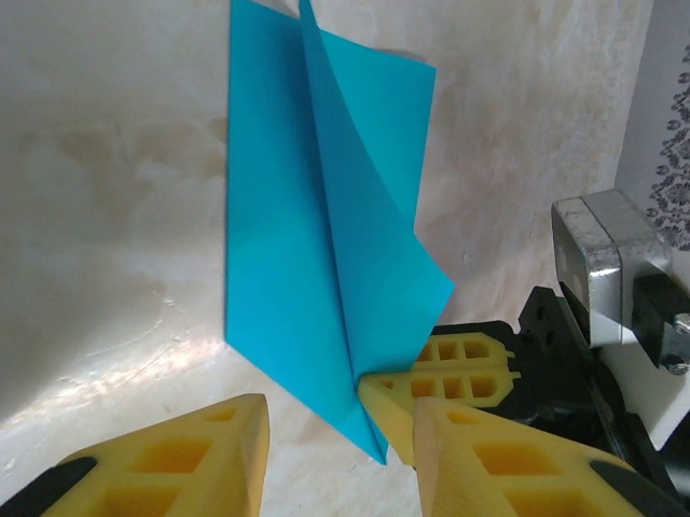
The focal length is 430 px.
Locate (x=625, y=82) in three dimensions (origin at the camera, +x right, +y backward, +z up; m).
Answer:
(0.333, -0.484, 0.208)

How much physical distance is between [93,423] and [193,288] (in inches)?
1.63

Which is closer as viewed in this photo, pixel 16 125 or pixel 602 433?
pixel 16 125

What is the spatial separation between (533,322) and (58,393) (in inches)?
7.34

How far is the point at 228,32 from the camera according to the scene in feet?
0.360

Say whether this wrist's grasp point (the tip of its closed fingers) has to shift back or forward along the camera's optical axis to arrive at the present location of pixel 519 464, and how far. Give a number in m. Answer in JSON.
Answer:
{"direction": "back", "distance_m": 0.020}

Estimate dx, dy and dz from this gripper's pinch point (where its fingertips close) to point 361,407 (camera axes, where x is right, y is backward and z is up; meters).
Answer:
(0.010, -0.099, -0.032)

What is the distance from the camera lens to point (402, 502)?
0.259 m

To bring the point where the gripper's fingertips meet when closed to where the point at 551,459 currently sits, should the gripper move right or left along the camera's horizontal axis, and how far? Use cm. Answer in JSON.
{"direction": "right", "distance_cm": 3.3}

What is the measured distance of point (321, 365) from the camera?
16.8cm

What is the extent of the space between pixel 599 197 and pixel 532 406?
0.078m

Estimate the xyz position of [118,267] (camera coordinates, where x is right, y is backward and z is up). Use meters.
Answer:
(-0.053, -0.102, -0.001)

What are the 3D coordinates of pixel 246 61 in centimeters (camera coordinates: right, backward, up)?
(-2.5, -11.5, 5.5)

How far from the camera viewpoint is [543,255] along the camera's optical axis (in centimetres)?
37.8

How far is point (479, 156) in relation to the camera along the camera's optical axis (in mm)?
237

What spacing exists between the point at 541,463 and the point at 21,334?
104 millimetres

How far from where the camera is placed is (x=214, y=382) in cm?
13.1

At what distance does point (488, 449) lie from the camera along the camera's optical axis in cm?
7.2

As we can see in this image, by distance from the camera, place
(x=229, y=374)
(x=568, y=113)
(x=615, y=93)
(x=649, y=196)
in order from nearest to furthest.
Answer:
(x=229, y=374) → (x=568, y=113) → (x=615, y=93) → (x=649, y=196)

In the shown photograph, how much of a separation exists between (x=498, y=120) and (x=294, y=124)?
16.1 centimetres

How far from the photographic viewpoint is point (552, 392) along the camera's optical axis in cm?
15.5

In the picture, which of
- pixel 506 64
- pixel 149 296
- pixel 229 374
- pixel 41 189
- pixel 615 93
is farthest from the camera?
pixel 615 93

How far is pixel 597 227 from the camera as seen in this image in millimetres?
134

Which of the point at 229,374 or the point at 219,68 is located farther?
the point at 229,374

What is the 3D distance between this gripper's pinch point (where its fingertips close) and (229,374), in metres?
0.054

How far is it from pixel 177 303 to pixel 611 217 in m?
0.136

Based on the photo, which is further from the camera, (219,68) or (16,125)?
(219,68)
